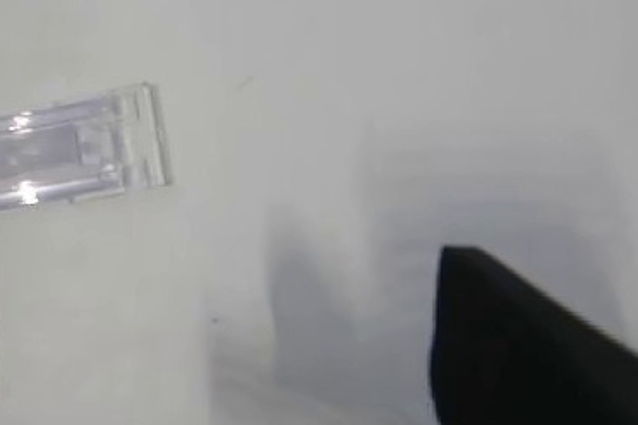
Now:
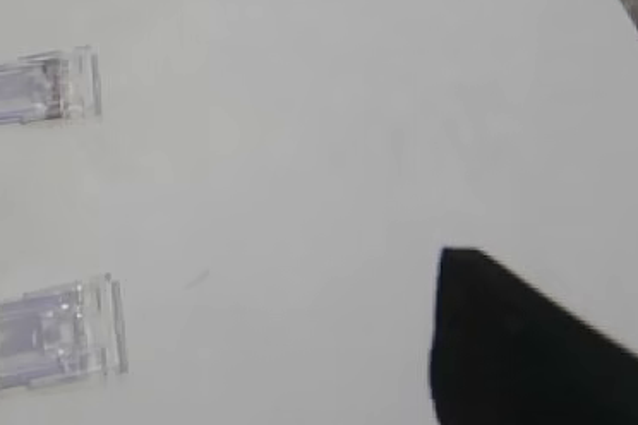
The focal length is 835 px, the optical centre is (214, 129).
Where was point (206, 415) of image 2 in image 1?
[255, 230]
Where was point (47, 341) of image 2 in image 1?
[85, 153]
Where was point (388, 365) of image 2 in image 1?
[449, 176]
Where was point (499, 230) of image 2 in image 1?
[589, 17]
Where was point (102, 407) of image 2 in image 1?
[147, 222]
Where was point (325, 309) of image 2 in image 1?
[383, 114]
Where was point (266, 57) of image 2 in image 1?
out of view
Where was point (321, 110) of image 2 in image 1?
out of view
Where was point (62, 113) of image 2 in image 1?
out of view
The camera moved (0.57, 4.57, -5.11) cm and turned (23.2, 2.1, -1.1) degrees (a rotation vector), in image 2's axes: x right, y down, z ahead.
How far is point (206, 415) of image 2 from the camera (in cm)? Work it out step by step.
In image 1: (255, 230)
Lens distortion: small
With the camera's turn undone = (255, 230) rotated by (-23.2, -2.1, 1.1) degrees = (222, 613)
Shift in y = 613 - 415 = 198 px
Pixels from centre = 613 - 129 = 484 px
Depth = (focal length * move down - pixels from centre * move ahead) / shift = (835 * 4.57 - 484 * (-5.11)) / 198 = (3815.95 - (-2473.24)) / 198 = 6289.19 / 198 = 31.8 cm
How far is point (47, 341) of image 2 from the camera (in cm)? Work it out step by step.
In image 1: (85, 153)
Lens distortion: small
With the camera's turn undone = (85, 153) rotated by (-23.2, -2.1, 1.1) degrees = (34, 514)
Shift in y = 514 - 341 = 173 px
Pixels from centre = 514 - 129 = 385 px
Depth = (focal length * move down - pixels from centre * move ahead) / shift = (835 * 4.57 - 385 * (-5.11)) / 173 = (3815.95 - (-1967.35)) / 173 = 5783.3 / 173 = 33.4 cm
